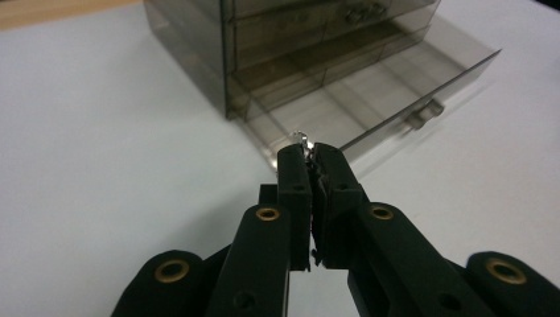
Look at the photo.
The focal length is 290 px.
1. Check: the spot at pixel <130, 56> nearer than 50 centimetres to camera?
yes
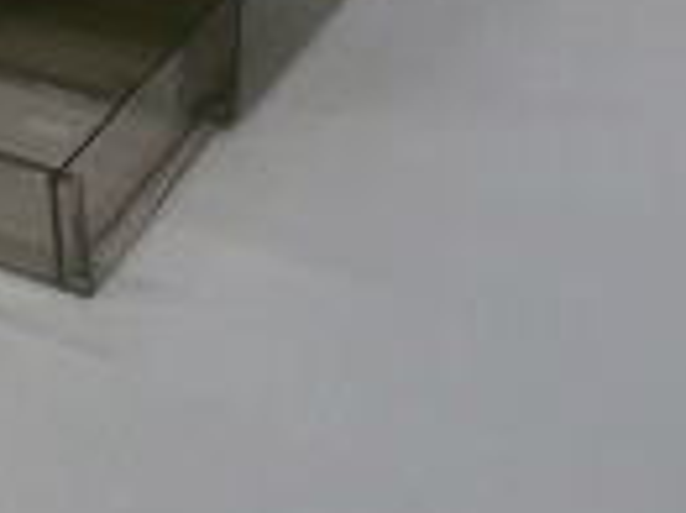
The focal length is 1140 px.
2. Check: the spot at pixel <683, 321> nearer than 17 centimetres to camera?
no
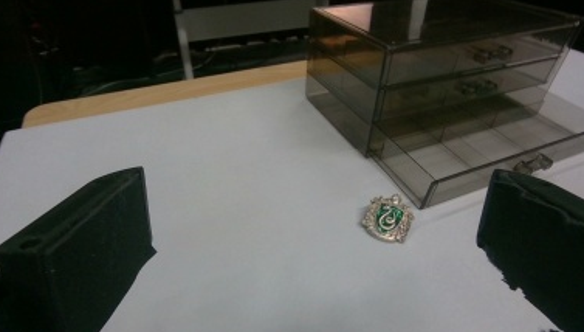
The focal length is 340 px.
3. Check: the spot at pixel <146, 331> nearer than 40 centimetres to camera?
yes
